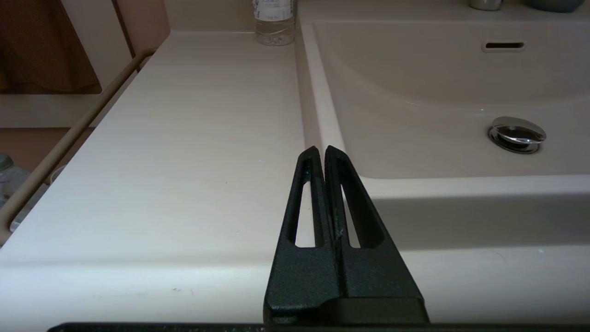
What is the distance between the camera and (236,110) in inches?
13.85

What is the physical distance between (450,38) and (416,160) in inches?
8.25

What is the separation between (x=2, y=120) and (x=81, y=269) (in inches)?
27.88

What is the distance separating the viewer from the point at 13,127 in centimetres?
67.2

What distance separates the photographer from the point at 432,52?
441 mm

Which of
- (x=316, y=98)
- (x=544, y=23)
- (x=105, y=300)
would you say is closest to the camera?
(x=105, y=300)

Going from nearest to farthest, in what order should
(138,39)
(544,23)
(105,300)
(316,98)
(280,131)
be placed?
(105,300), (316,98), (280,131), (544,23), (138,39)

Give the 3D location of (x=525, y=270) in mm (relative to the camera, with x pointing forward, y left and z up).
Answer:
(201, -158, -67)

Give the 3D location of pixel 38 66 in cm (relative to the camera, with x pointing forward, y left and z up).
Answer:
(53.7, 46.7, 19.3)

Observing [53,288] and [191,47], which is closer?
[53,288]

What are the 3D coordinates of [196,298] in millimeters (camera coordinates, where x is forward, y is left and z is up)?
(186, 62, -80)

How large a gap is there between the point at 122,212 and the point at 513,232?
11.41 inches

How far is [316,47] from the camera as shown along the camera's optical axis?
0.344m

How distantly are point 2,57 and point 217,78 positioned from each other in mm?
451

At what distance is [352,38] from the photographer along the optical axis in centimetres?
43.0

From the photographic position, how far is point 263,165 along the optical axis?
28.2cm

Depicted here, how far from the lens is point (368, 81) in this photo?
18.07 inches

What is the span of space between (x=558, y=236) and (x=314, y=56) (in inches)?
10.33

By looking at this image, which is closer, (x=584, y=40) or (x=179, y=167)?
(x=179, y=167)

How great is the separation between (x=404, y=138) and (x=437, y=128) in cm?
7.1

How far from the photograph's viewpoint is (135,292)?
18.8 centimetres

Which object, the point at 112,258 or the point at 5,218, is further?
the point at 5,218

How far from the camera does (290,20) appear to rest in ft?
1.570
